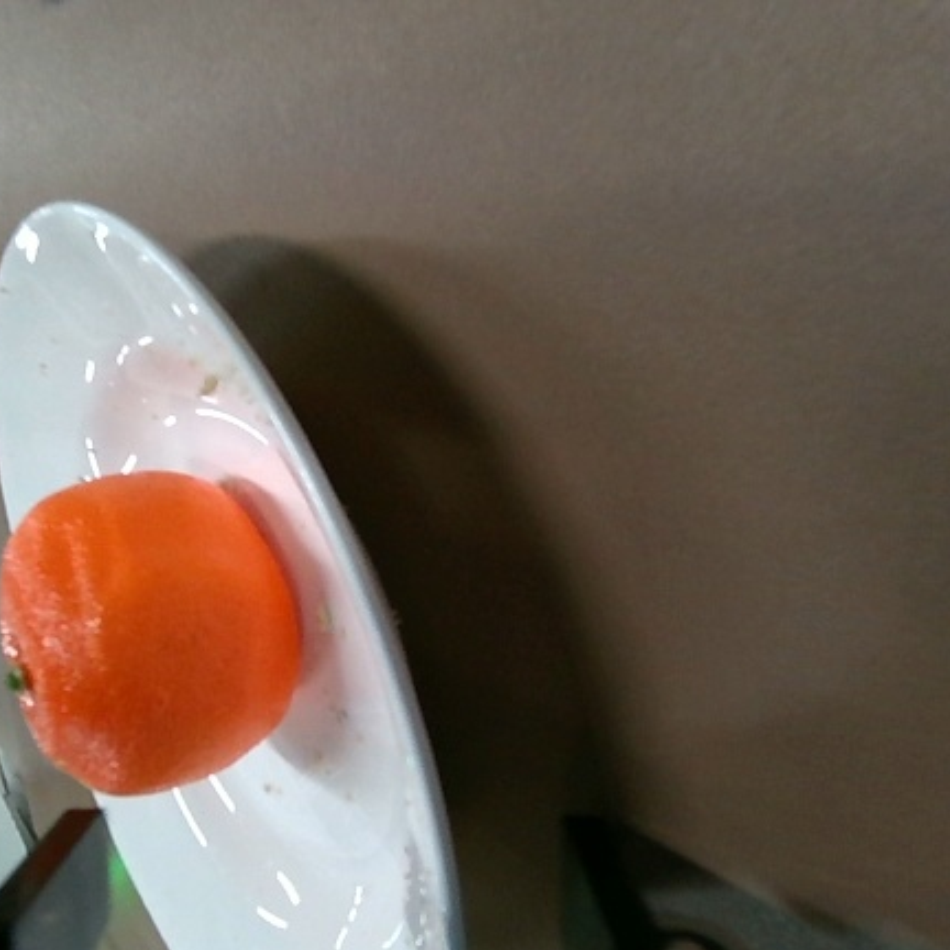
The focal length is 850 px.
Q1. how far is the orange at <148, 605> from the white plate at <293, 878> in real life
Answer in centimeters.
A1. 9.6 centimeters

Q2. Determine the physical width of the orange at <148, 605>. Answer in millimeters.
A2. 59 millimeters

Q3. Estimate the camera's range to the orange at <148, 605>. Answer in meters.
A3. 0.163 meters

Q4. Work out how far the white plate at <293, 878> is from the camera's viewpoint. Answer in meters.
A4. 0.219 meters

